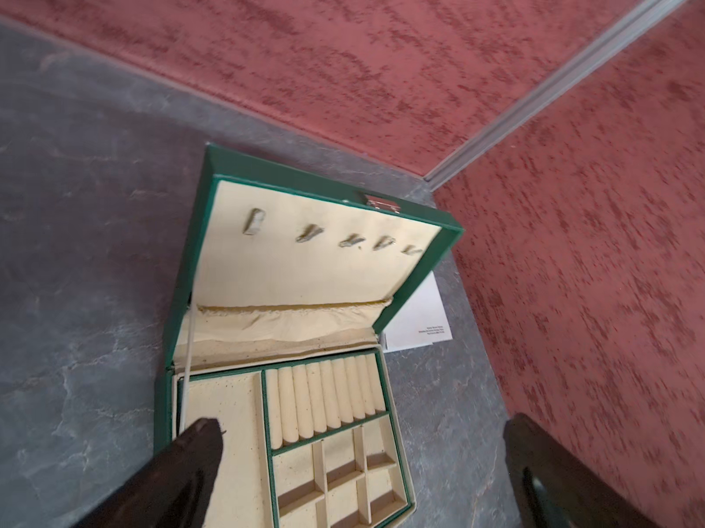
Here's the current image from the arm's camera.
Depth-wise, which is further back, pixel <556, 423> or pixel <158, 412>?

Pixel <556, 423>.

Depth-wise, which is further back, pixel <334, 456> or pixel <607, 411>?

Pixel <607, 411>.

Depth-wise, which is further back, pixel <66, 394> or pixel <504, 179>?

Pixel <504, 179>.

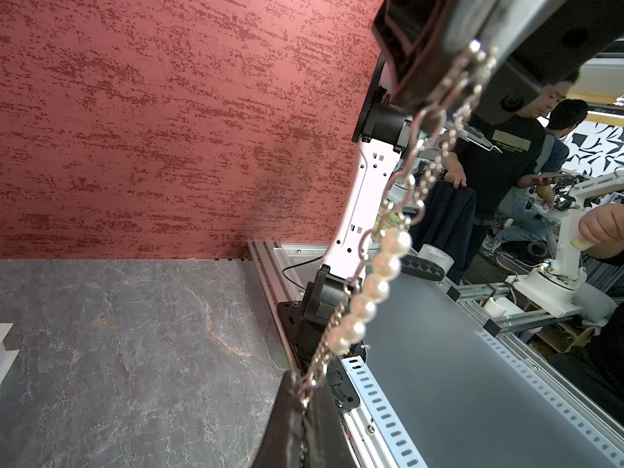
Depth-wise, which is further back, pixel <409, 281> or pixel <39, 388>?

Pixel <409, 281>.

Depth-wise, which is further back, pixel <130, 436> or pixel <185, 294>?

Pixel <185, 294>.

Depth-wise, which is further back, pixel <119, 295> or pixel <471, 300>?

Pixel <471, 300>.

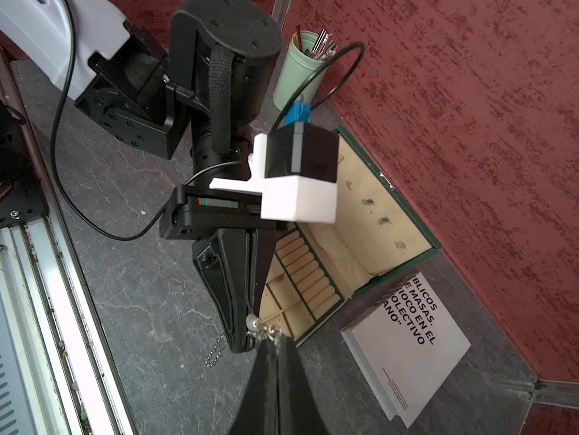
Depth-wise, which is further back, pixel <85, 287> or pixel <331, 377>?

Pixel <331, 377>.

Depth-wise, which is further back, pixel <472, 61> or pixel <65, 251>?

Pixel <472, 61>.

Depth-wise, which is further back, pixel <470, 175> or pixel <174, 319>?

Pixel <470, 175>.

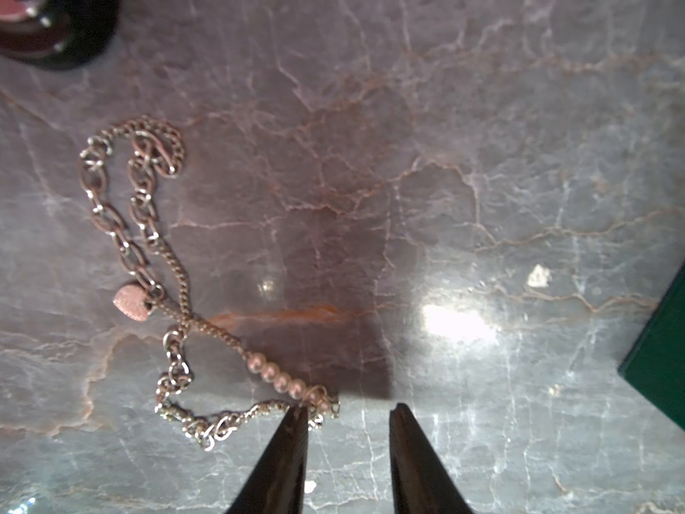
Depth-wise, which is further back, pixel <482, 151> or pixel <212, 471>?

Pixel <212, 471>.

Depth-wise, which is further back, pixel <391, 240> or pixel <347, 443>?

Pixel <347, 443>.

